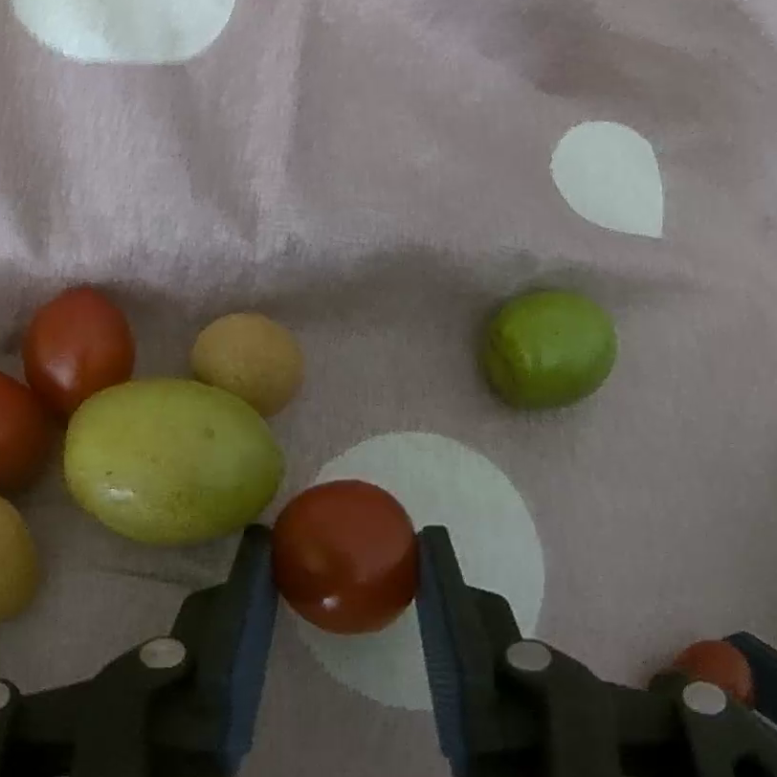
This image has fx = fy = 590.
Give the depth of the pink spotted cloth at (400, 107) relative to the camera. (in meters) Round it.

0.16 meters or so.

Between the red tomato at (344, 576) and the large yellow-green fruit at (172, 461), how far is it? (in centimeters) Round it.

About 4 centimeters.

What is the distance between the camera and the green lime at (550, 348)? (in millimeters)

Close to 150 millimeters.

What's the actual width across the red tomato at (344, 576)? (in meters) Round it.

It's about 0.03 meters across.

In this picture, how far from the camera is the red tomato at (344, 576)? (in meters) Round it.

Somewhere near 0.11 meters.

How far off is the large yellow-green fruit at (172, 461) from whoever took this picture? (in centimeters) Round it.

It's about 11 centimeters away.

